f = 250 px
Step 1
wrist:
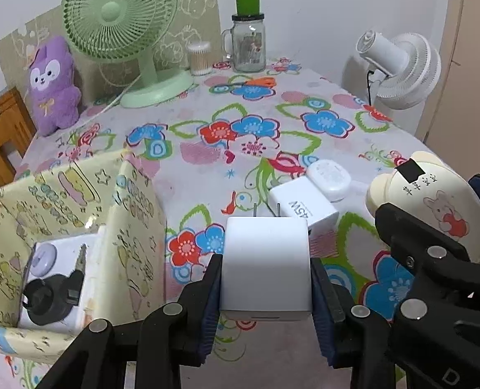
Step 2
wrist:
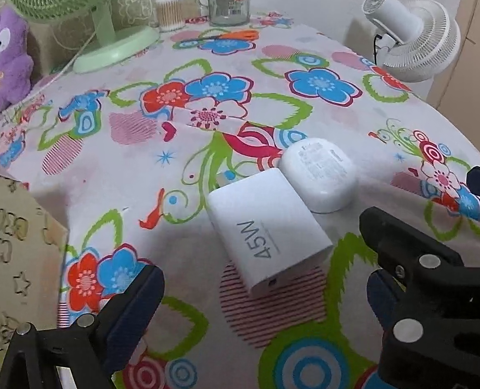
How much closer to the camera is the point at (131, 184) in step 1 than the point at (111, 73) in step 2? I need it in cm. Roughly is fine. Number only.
13
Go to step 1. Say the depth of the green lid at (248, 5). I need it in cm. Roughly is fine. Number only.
43
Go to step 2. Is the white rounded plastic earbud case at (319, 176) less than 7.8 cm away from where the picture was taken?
no
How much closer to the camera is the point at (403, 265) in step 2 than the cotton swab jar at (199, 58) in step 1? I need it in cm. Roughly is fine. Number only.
46
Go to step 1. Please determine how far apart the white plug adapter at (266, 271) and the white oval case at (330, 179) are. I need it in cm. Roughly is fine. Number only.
18
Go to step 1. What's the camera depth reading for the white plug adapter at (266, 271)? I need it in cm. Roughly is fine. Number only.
10
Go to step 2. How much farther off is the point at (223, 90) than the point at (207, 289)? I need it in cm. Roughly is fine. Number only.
12
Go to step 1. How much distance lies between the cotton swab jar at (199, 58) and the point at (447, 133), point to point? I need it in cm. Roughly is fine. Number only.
121
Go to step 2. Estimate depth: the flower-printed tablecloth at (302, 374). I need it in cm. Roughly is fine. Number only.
10
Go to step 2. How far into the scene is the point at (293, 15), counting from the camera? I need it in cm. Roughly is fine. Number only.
53
